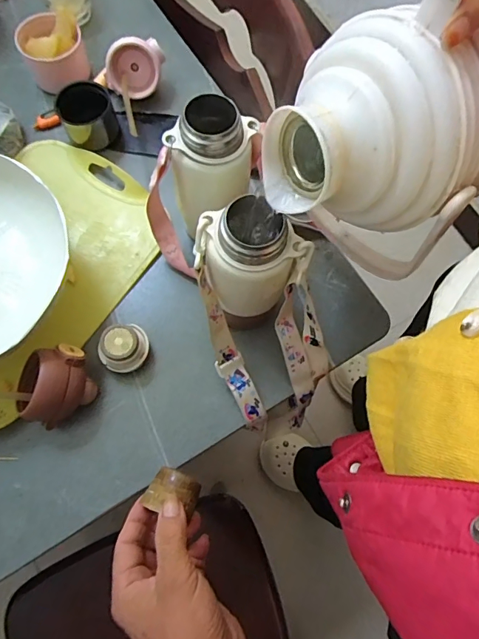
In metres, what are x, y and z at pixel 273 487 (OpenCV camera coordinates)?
(0.097, 0.486, 1.240)

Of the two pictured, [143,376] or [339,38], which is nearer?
[339,38]

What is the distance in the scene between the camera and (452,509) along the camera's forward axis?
17.2 cm

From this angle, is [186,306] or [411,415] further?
[186,306]

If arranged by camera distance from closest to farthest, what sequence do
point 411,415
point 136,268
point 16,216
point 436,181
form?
point 411,415 → point 436,181 → point 16,216 → point 136,268

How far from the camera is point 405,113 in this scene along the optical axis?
0.27 m

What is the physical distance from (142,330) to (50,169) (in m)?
0.26

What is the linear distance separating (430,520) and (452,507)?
0.035ft

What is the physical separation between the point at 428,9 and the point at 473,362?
0.21m

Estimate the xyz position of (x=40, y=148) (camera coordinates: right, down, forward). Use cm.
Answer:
(-26.4, -22.6, 56.8)

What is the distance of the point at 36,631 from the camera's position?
2.645 feet

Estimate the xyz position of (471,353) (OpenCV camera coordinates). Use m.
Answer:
(0.110, 0.016, 0.204)

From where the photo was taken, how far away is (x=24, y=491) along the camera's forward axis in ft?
1.47

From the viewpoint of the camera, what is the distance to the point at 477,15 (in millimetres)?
243

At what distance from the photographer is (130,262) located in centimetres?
52.7

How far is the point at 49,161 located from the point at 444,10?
48.6cm

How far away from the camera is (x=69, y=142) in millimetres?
577

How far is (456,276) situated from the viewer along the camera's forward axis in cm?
30.6

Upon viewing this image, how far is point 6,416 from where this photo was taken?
46.0 centimetres

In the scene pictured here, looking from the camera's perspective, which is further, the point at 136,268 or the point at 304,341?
the point at 136,268

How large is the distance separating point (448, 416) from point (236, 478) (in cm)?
111.8

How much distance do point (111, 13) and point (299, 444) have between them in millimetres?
1023

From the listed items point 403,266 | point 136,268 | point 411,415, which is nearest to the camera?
point 411,415
